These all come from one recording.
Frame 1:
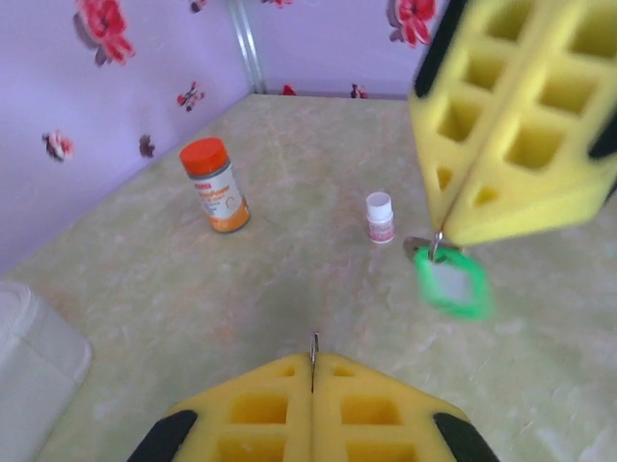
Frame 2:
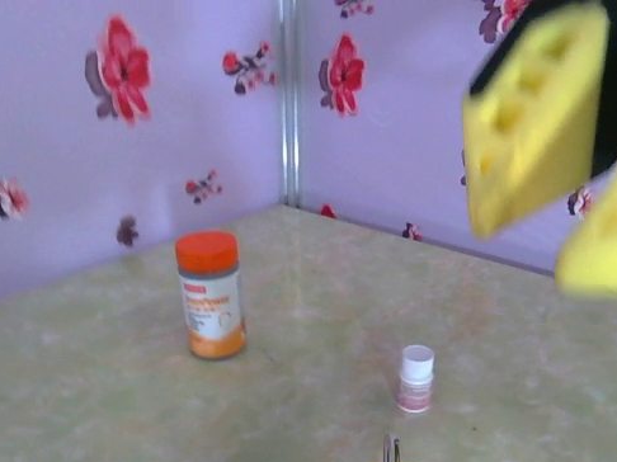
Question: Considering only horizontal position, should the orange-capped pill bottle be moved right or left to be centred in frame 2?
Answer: Right.

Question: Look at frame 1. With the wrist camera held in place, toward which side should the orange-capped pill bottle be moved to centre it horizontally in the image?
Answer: Right.

